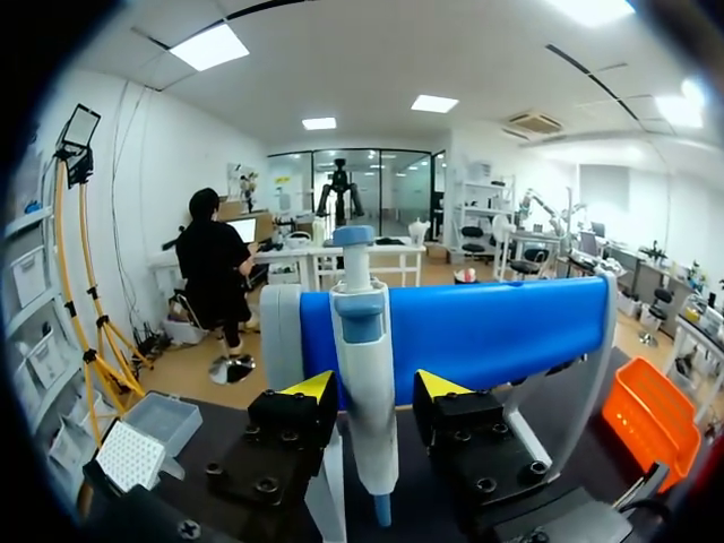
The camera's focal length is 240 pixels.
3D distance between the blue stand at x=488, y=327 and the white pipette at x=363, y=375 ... 8 centimetres.
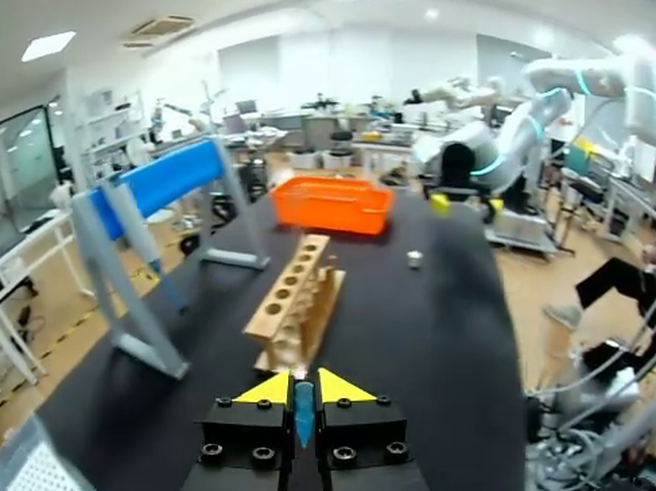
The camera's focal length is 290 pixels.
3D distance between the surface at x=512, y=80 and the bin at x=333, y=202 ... 541 centimetres.
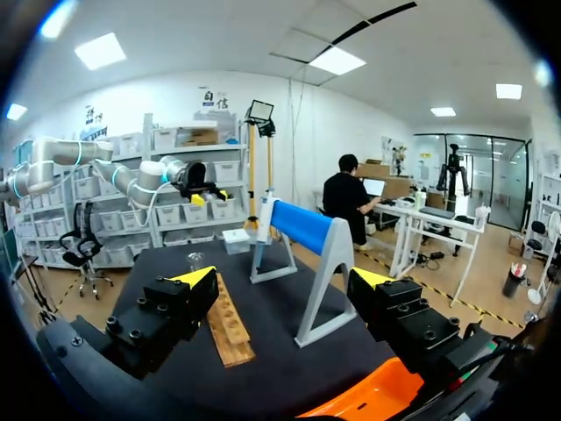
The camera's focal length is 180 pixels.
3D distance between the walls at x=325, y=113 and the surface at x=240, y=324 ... 337 centimetres.
